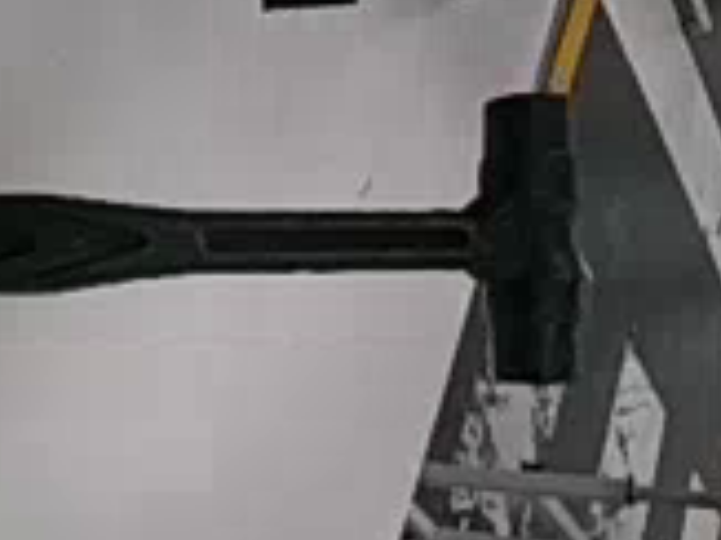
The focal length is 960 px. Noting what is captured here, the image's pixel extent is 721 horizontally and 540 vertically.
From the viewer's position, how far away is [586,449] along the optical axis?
2.764m

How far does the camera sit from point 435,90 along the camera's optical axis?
650mm

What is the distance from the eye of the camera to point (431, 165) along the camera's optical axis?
2.098 ft

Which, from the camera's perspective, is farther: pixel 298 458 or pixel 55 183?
pixel 298 458

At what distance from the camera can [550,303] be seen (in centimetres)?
24.2

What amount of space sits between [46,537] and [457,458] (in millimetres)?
1852

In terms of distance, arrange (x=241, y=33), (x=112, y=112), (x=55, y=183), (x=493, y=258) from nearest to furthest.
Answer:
(x=493, y=258)
(x=55, y=183)
(x=112, y=112)
(x=241, y=33)

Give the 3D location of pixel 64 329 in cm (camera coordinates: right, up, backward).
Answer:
(-12.3, -2.5, -38.7)

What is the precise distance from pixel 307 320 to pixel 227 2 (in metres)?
0.174

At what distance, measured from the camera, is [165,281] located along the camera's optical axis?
436mm

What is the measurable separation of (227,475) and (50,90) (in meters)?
0.201

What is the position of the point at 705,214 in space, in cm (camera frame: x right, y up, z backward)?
(129.3, 21.6, -383.2)

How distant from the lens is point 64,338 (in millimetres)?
387

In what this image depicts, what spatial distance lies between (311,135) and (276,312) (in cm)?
10.5

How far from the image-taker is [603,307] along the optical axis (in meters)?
2.934

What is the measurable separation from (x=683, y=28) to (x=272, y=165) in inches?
139.23

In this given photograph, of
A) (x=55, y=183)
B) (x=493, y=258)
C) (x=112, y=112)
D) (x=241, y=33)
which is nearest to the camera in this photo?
(x=493, y=258)

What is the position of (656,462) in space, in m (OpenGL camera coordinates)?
(0.931, -0.613, -3.228)

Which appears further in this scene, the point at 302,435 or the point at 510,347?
the point at 302,435

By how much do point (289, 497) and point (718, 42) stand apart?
412.3 centimetres

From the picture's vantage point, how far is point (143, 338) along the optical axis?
423mm

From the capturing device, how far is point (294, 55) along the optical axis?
0.528 m
